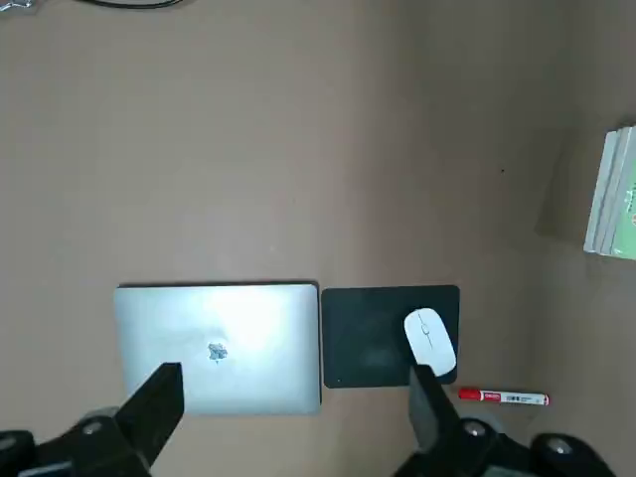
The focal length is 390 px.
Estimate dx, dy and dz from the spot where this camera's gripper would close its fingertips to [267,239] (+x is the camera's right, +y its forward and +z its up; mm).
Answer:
(-68, 412, 57)

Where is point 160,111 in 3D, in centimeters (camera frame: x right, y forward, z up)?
(-22.3, 53.6, 18.5)

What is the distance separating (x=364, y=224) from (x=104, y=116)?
15.63 inches

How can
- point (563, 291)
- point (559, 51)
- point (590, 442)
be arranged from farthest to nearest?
point (590, 442) > point (563, 291) > point (559, 51)

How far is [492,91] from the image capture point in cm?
53.1

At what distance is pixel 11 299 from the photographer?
58.4 centimetres

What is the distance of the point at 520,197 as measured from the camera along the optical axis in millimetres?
557

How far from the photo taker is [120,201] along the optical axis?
55.8 centimetres

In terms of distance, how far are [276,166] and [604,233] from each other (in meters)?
0.47

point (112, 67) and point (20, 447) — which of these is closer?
point (20, 447)

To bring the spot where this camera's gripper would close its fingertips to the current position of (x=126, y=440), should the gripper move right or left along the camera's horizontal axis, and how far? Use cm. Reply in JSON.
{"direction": "left", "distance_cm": 4.2}

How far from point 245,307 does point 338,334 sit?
0.15 metres

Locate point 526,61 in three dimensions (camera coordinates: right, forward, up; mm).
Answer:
(283, 524, 251)

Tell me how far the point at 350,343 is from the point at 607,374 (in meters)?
0.41

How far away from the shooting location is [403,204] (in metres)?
0.56

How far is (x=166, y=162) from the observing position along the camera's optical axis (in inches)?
21.58

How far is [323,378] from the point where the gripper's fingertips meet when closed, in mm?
476

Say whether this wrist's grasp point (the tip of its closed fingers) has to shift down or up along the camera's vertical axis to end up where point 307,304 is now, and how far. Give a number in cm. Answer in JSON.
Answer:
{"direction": "down", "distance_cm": 4.0}

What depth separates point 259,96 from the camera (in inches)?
20.98

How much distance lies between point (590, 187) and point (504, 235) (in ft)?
0.46

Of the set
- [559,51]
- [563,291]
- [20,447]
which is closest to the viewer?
[20,447]

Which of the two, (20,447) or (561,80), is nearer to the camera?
(20,447)

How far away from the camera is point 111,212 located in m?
0.56

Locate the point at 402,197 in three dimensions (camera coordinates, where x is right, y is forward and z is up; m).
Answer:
(0.120, 0.557, 0.068)

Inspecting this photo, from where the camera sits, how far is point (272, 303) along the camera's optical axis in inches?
22.69

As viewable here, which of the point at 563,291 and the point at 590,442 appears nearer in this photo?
the point at 563,291

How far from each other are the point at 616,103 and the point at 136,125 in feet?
2.21
